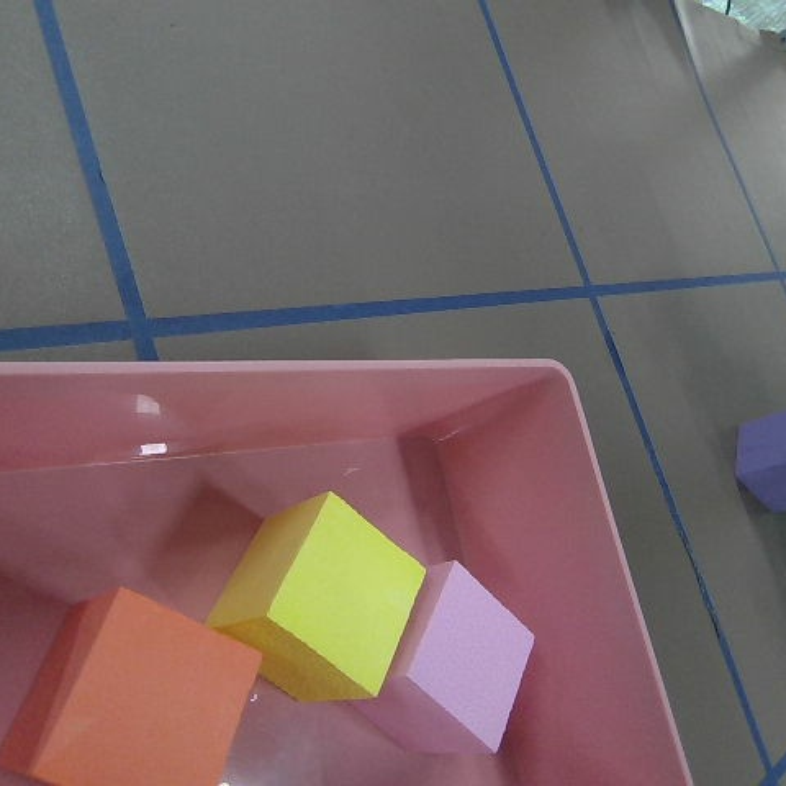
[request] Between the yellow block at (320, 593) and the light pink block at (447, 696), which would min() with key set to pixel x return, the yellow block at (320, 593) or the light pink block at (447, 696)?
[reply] The yellow block
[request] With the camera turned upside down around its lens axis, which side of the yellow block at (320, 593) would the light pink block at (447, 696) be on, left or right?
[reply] Left
